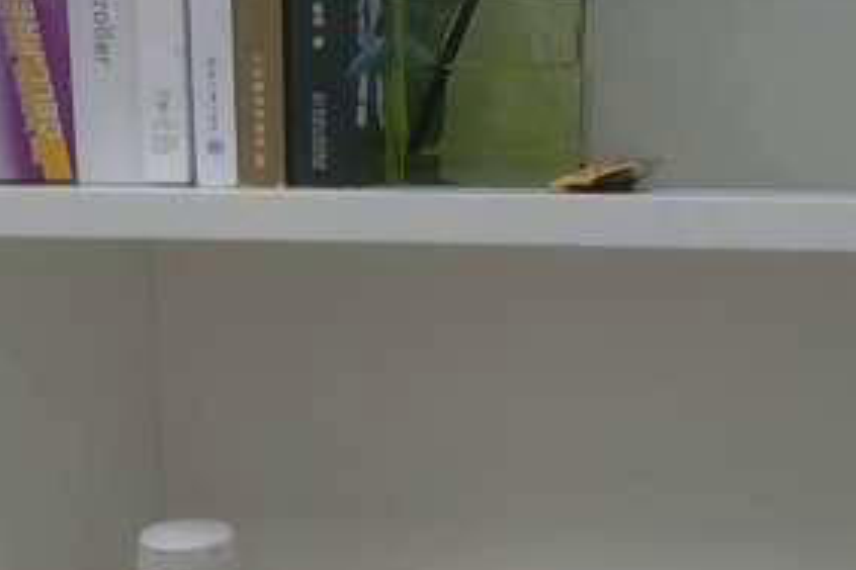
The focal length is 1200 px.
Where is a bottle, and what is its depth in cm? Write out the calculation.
Position in the image: (484, 98)
Endpoints: (393, 51), (584, 51)
Size in the image = 584 − 393 = 191 px
Real size ≈ 8.5 cm
Depth = focal length × real size ÷ size in the image = 1200 × 8.5 ÷ 191 = 53.4 cm
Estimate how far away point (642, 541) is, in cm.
69.1
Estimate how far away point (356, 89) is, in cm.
48.9
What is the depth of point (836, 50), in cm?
63.0
